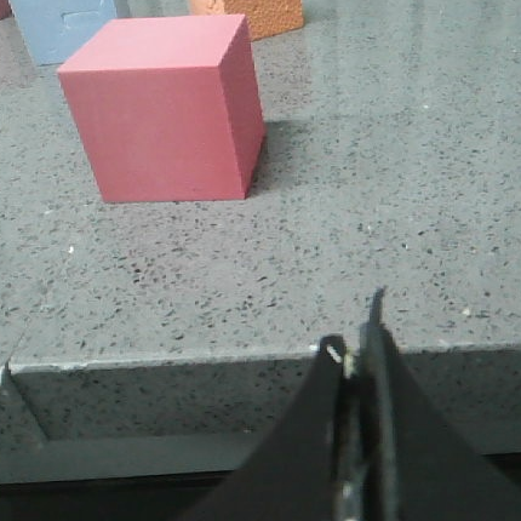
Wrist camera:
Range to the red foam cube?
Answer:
roughly 23 cm
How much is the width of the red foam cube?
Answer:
roughly 8 cm
